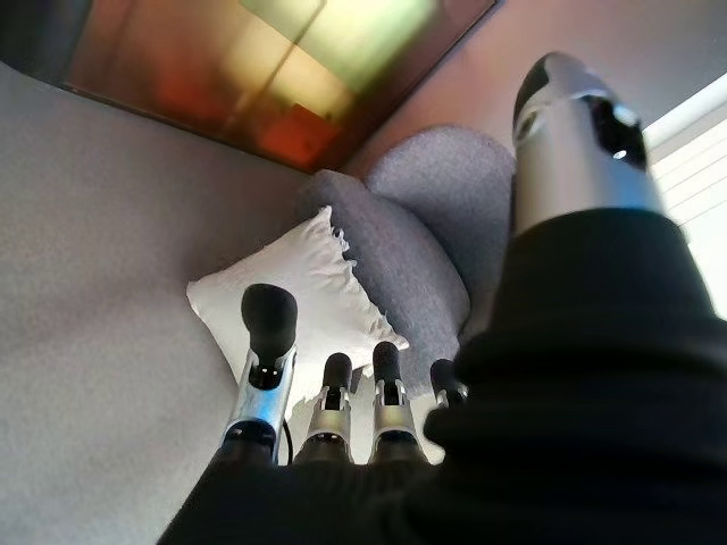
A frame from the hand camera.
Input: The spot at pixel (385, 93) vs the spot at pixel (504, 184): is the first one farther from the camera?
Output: yes
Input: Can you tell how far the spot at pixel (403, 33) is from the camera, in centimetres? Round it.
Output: Close to 131 centimeters.
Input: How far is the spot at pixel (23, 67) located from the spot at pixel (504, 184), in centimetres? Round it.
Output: About 140 centimeters, straight-line.
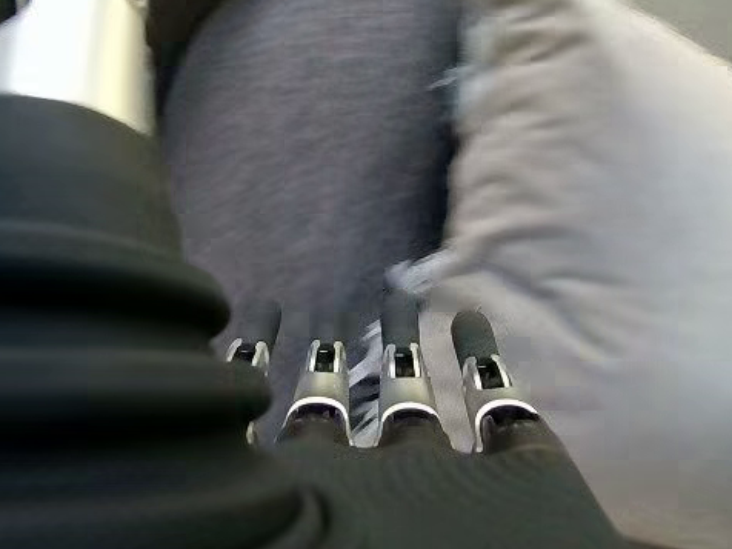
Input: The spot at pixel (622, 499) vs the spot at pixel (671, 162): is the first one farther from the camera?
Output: yes
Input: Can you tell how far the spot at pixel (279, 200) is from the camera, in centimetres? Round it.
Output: Close to 39 centimeters.
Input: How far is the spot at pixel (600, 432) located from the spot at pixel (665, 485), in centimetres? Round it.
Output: About 8 centimeters, straight-line.
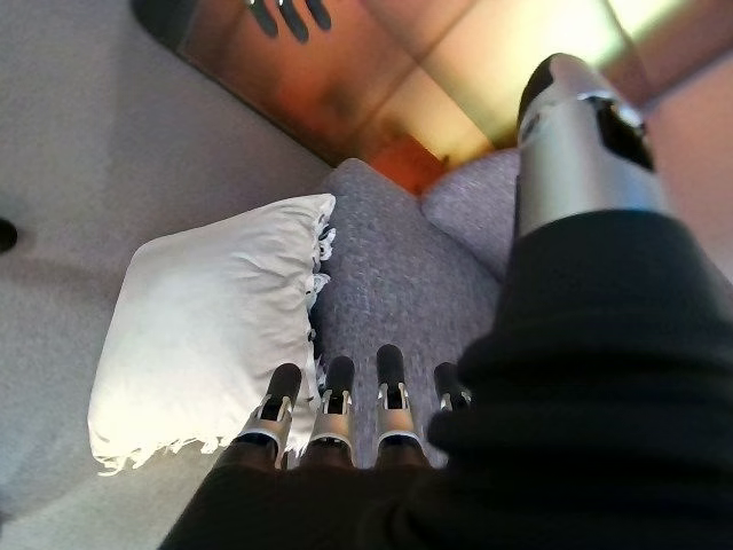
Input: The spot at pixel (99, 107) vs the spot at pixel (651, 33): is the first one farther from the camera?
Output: no
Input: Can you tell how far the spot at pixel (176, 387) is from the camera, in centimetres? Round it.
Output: Close to 46 centimeters.
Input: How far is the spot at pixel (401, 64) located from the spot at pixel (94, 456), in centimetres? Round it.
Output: About 114 centimeters, straight-line.
